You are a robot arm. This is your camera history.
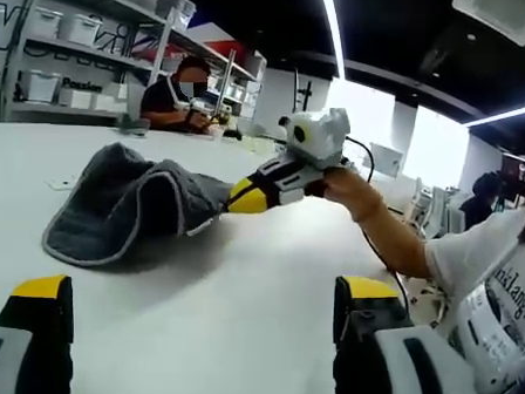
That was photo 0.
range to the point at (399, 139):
209.3 in
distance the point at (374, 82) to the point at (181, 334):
257.0 in
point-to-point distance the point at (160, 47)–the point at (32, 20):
56.9 in
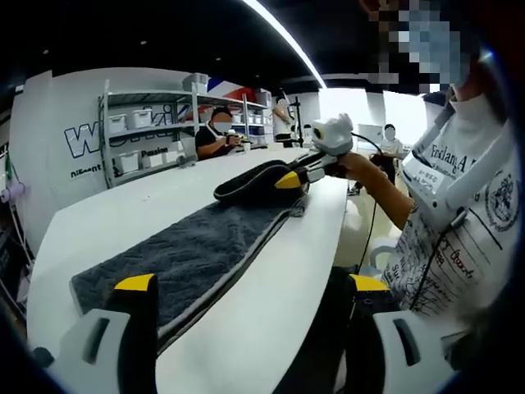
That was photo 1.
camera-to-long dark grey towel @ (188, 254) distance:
8.6 in
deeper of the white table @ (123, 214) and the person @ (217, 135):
the person
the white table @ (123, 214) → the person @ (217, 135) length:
54.4 in
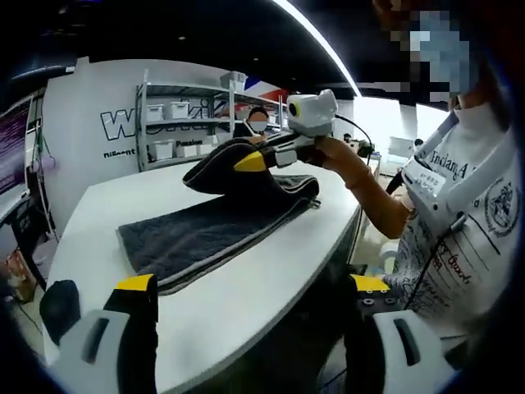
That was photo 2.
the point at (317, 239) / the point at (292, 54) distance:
155.7 in
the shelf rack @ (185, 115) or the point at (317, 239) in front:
the point at (317, 239)
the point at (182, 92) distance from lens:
90.3 in
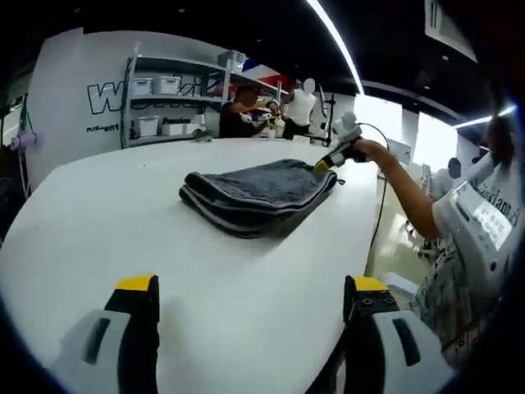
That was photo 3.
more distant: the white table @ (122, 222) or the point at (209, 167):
the point at (209, 167)
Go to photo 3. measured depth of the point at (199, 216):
9.4 in
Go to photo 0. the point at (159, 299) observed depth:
8.1 in
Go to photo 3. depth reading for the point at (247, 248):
7.5 in
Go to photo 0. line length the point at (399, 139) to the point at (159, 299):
250.5 in
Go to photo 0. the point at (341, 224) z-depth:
24.7 in
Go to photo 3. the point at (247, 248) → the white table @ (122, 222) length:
7.2 in
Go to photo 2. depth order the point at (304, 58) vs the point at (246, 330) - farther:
the point at (304, 58)
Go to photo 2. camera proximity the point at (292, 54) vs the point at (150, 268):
the point at (150, 268)
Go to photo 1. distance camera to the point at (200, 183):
25.8 in
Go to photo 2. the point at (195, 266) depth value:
7.1 in
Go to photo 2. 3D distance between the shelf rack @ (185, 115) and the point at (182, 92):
27.5 in
